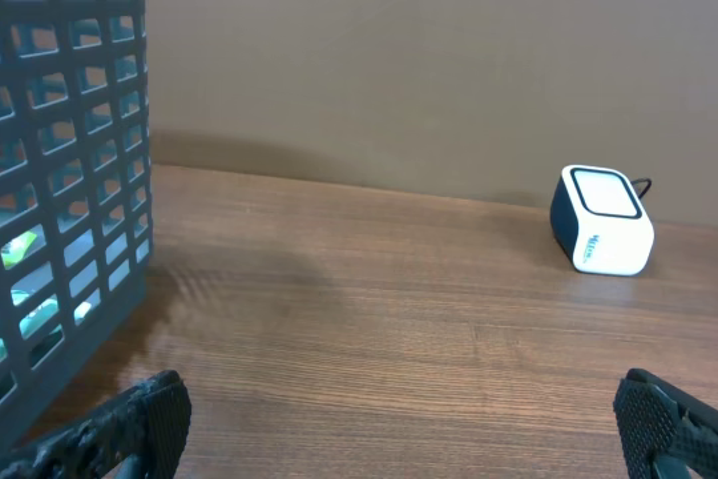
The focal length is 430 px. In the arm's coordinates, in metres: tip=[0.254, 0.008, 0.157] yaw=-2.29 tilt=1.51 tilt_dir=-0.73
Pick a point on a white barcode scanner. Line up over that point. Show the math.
White barcode scanner: at (600, 220)
Spot straight below the gripper: below the picture
Offset right in the picture ≈ 0.231 m
Offset up in the picture ≈ 0.356 m
Picture right, in the arm's axes = (cos(yaw), sin(yaw)) = (cos(-2.29), sin(-2.29)) = (-0.659, -0.752)
Picture up, in the arm's axes = (-sin(yaw), cos(yaw)) = (0.752, -0.659)
Move = offset right × picture right + offset up × picture up = 0.231 × (-0.659, -0.752) + 0.356 × (0.752, -0.659) = (0.115, -0.408) m
Goal = tip + move = (0.254, 0.008) + (0.115, -0.408) = (0.369, -0.400) m
Distance to move = √(0.115² + (-0.408)²) = 0.424 m
Lined up before the move (within 0.02 m)? 0.424 ≥ 0.02, so no
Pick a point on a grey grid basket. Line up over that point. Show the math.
Grey grid basket: at (63, 61)
Spot straight below the gripper: below the picture
Offset right in the picture ≈ -0.176 m
Offset up in the picture ≈ 0.165 m
Picture right, in the arm's axes = (cos(yaw), sin(yaw)) = (cos(-2.29), sin(-2.29)) = (-0.659, -0.752)
Picture up, in the arm's axes = (-sin(yaw), cos(yaw)) = (0.752, -0.659)
Move = offset right × picture right + offset up × picture up = -0.176 × (-0.659, -0.752) + 0.165 × (0.752, -0.659) = (0.240, 0.024) m
Goal = tip + move = (0.254, 0.008) + (0.240, 0.024) = (0.494, 0.032) m
Distance to move = √(0.240² + 0.024²) = 0.241 m
Lined up before the move (within 0.02 m)? 0.241 ≥ 0.02, so no
